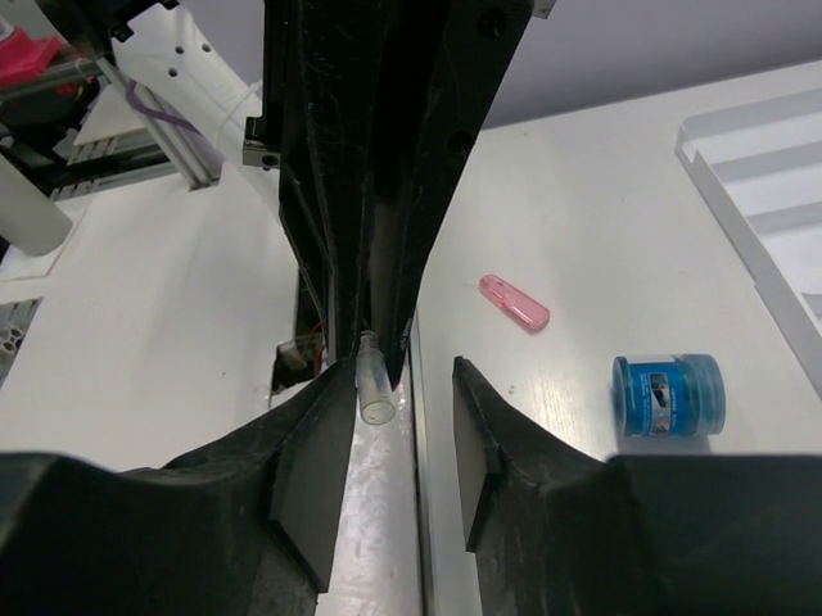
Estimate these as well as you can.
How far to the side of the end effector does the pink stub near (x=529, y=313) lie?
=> right: 4.4in
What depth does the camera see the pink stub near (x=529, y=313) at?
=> 19.6in
